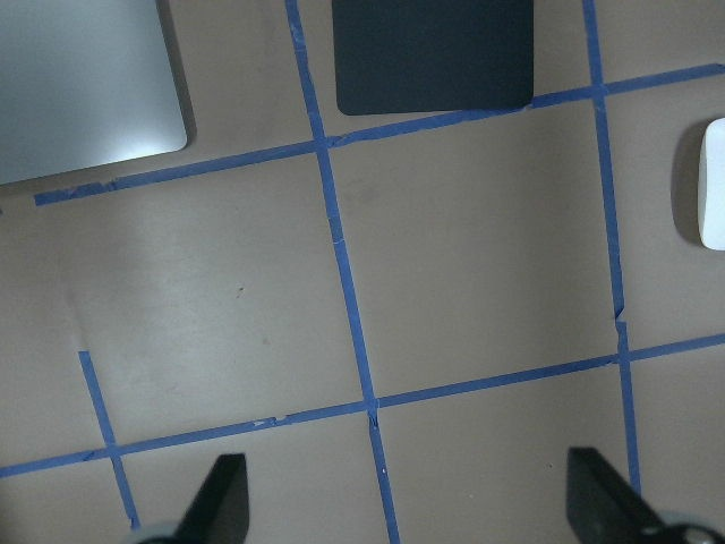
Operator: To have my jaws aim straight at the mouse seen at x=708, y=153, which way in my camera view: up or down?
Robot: Go up to aim at the mouse seen at x=708, y=153.
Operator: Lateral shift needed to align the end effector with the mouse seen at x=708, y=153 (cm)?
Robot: It comes to 26.9 centimeters to the right.
